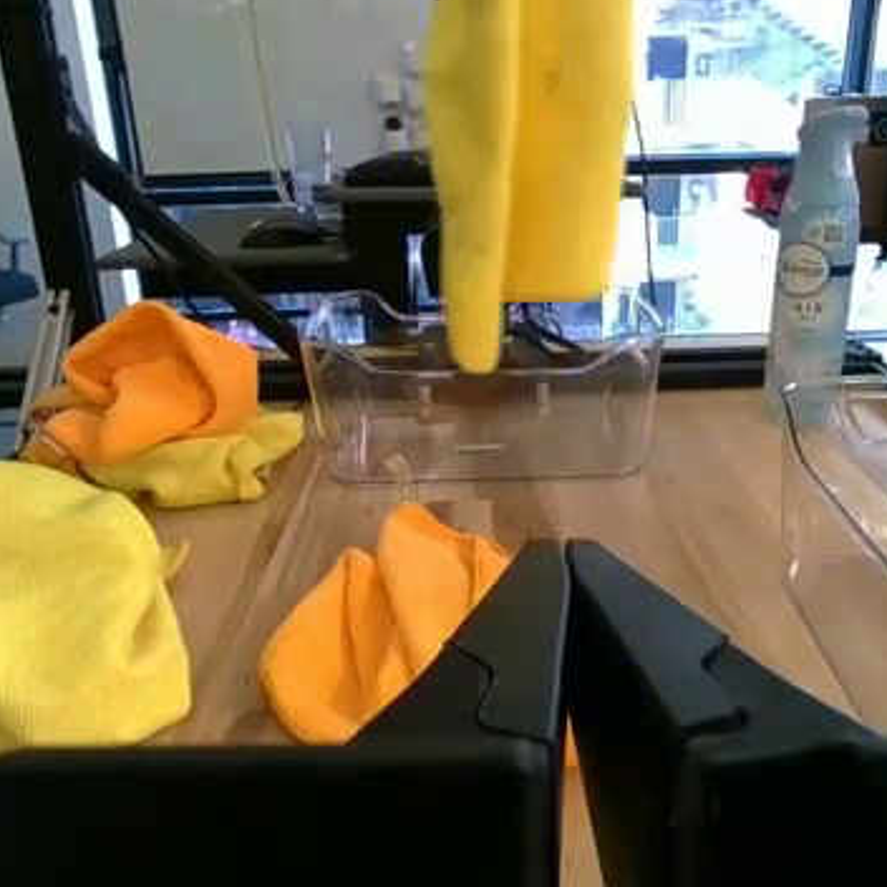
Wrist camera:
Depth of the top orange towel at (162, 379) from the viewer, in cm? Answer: Its depth is about 58.7 cm.
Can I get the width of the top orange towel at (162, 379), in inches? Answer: It's about 5.0 in across.
